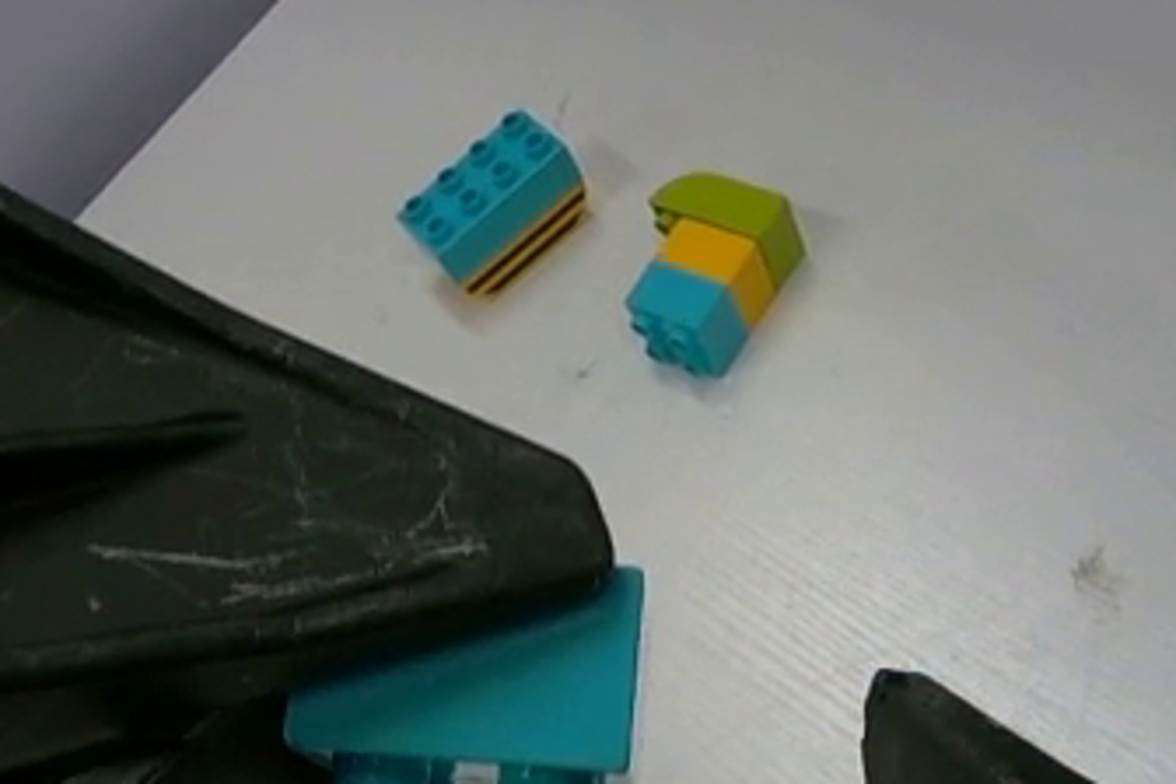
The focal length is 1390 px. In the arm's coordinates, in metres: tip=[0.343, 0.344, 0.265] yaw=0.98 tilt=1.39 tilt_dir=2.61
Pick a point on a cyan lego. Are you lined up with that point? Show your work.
Cyan lego: at (533, 698)
Where the gripper would land if lowered vertically: (572, 702)
Offset right in the picture ≈ 0.004 m
Offset up in the picture ≈ -0.009 m
Picture right, in the arm's axes = (cos(yaw), sin(yaw)) = (cos(0.98), sin(0.98)) = (0.557, 0.830)
Picture up, in the arm's axes = (-sin(yaw), cos(yaw)) = (-0.830, 0.557)
Move = offset right × picture right + offset up × picture up = 0.004 × (0.557, 0.830) + (-0.009) × (-0.830, 0.557) = (0.010, -0.002) m
Target = tip + move = (0.343, 0.344) + (0.010, -0.002) = (0.353, 0.342) m
Length of the move = √(0.010² + (-0.002)²) = 0.010 m
Lined up (within 0.02 m)? 0.010 < 0.02, so yes
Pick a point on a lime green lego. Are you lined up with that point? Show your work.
Lime green lego: at (719, 201)
Where the gripper would land if lowered vertically: (572, 702)
Offset right in the picture ≈ -0.028 m (measured in the arm's xy plane; from this camera angle, the point appears right of the landing spot)
Offset up in the picture ≈ 0.274 m
Picture right, in the arm's axes = (cos(yaw), sin(yaw)) = (cos(0.98), sin(0.98)) = (0.557, 0.830)
Picture up, in the arm's axes = (-sin(yaw), cos(yaw)) = (-0.830, 0.557)
Move = offset right × picture right + offset up × picture up = -0.028 × (0.557, 0.830) + 0.274 × (-0.830, 0.557) = (-0.243, 0.129) m
Target = tip + move = (0.343, 0.344) + (-0.243, 0.129) = (0.100, 0.473) m
Length of the move = √((-0.243)² + 0.129²) = 0.275 m
Lined up (within 0.02 m)? 0.275 ≥ 0.02, so no
